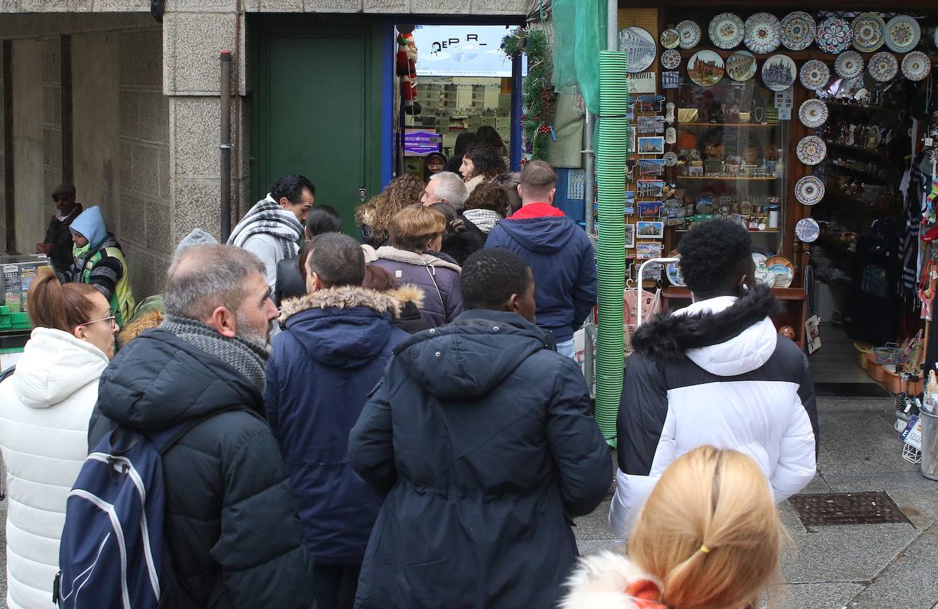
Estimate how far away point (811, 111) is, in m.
7.625
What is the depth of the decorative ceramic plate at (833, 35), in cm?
732.8
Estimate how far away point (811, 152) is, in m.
7.723
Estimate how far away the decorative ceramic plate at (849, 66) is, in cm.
740.2
